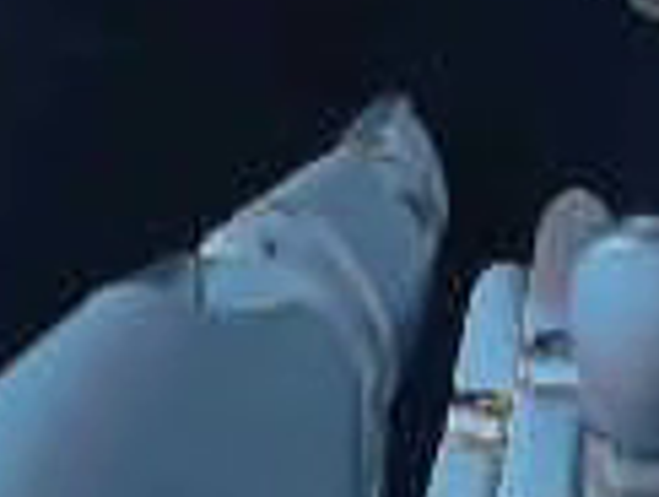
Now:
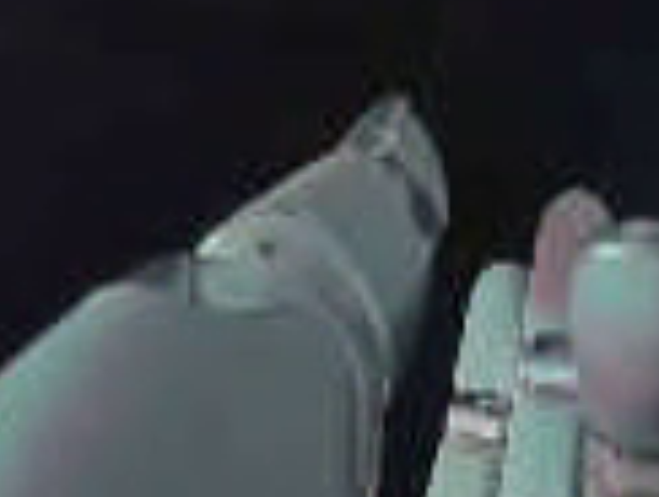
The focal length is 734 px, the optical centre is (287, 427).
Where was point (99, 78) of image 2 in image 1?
[103, 68]
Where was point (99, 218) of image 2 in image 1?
[103, 208]
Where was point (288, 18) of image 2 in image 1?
[292, 10]
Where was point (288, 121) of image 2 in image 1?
[291, 112]
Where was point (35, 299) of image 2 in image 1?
[38, 288]
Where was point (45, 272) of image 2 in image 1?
[49, 261]
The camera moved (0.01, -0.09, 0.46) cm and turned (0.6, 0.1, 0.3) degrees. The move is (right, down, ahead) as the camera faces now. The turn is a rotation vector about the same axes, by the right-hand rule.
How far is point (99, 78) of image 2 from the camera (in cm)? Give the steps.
Same point in image 1: (103, 68)
Lens distortion: too large to triangulate
Estimated depth ≈ 94.8 cm
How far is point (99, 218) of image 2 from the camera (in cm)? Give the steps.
Same point in image 1: (103, 208)
Lens distortion: too large to triangulate
Estimated depth ≈ 90.4 cm
